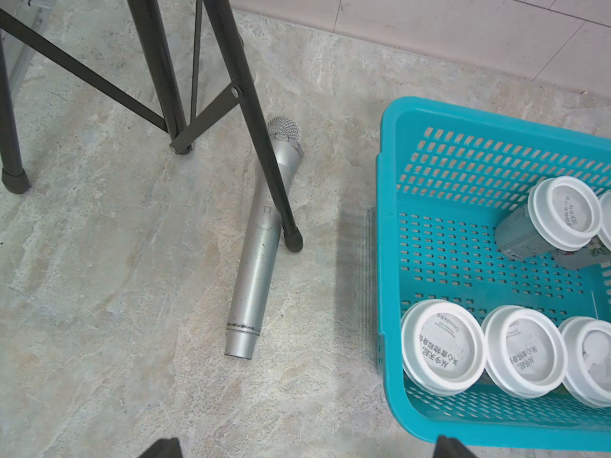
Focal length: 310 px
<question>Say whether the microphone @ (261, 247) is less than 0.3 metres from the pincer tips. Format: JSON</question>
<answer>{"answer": true}</answer>
